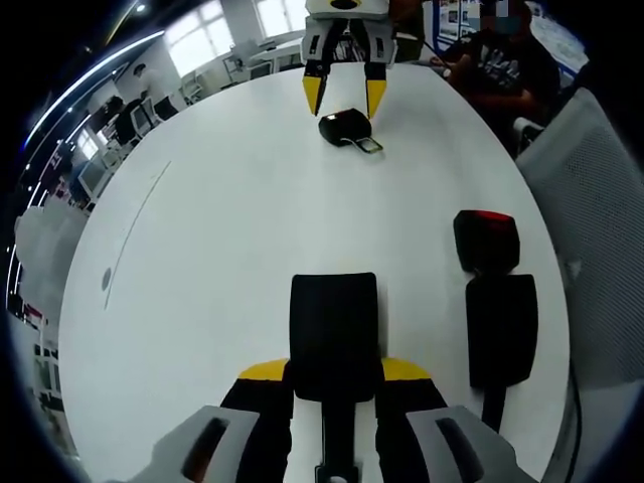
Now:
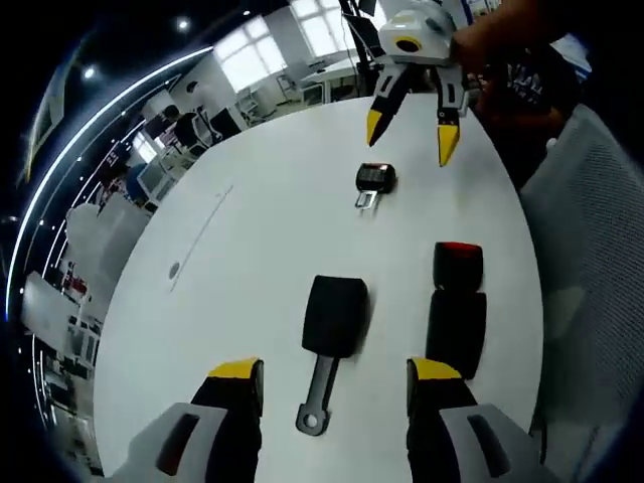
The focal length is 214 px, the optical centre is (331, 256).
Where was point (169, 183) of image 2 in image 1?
[109, 179]
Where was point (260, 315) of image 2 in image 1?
[212, 337]
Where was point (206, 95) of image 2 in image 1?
[153, 79]
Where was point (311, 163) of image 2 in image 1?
[263, 126]
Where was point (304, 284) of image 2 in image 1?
[271, 284]
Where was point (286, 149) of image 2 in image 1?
[232, 117]
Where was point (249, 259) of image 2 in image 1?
[187, 253]
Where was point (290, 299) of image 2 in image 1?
[253, 309]
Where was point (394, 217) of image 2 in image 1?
[388, 182]
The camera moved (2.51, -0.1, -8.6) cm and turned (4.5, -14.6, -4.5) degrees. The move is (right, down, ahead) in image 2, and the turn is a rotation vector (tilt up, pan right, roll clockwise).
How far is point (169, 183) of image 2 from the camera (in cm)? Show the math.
In image 1: (109, 179)
Lens distortion: too large to triangulate
Estimated depth ≈ 164.6 cm
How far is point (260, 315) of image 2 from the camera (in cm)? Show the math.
In image 1: (212, 337)
Lens distortion: too large to triangulate
Estimated depth ≈ 24.9 cm
